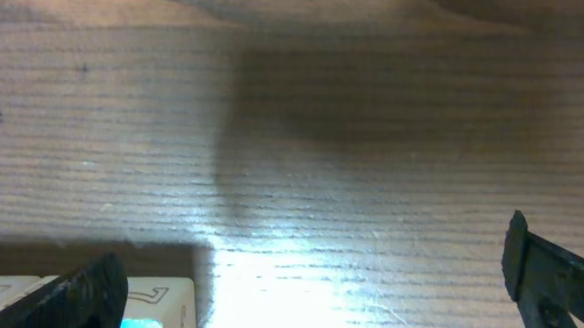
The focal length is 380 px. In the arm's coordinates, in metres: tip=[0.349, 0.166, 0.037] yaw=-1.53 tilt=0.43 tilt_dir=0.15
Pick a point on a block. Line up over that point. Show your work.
Block: at (158, 326)
Going straight down, the gripper lands at: (311, 232)
Error right in the picture ~ -0.046 m
Error up in the picture ~ -0.024 m
Picture right, in the arm's axes = (cos(yaw), sin(yaw)) = (cos(-1.53), sin(-1.53)) = (0.041, -0.999)
Picture up, in the arm's axes = (-sin(yaw), cos(yaw)) = (0.999, 0.041)
Move = error right * picture right + error up * picture up = -0.046 * (0.041, -0.999) + (-0.024) * (0.999, 0.041) = (-0.026, 0.045) m
Goal = tip + move = (0.349, 0.166) + (-0.026, 0.045) = (0.323, 0.211) m
Length of the move = sqrt((-0.026)**2 + 0.045**2) = 0.052 m
Lined up already (within 0.02 m)? 0.052 >= 0.02, so no
